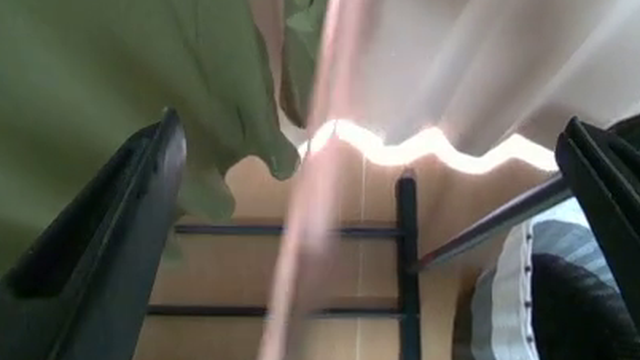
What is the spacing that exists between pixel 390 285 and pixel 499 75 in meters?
0.457

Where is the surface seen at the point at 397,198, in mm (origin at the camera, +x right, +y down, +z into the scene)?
(155, 36, 1041)

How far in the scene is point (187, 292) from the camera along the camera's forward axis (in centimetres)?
97.9

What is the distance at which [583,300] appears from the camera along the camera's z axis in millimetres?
932

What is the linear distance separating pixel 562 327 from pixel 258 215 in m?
0.593

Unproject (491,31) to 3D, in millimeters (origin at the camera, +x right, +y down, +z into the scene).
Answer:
(217, -189, 647)

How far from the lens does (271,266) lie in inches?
39.34

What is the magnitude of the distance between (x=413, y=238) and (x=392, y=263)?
0.065 meters

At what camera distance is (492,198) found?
1.059 metres

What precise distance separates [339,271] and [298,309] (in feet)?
0.345

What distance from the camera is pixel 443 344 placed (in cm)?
99.8

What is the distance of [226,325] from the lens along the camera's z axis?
980 millimetres

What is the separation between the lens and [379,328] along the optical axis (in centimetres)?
100.3

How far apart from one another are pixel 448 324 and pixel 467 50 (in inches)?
21.72

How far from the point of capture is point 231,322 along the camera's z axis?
98.2 cm

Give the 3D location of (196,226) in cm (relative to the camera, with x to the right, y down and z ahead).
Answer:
(-23.4, 8.9, 100.4)

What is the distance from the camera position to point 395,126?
3.178ft

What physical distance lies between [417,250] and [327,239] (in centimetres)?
17.9
